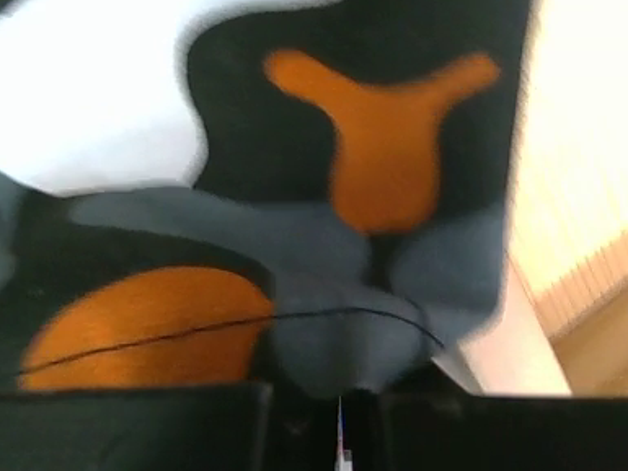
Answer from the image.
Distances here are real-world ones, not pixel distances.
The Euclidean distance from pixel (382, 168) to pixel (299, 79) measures 1.0 in.
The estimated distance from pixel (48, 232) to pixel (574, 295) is 5.4 in.
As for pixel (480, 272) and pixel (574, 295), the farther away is pixel (574, 295).
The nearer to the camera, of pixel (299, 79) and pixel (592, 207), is pixel (299, 79).
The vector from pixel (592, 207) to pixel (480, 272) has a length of 2.1 in.
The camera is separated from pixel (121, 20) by 4.2 in.
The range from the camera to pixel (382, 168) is 5.1 in.
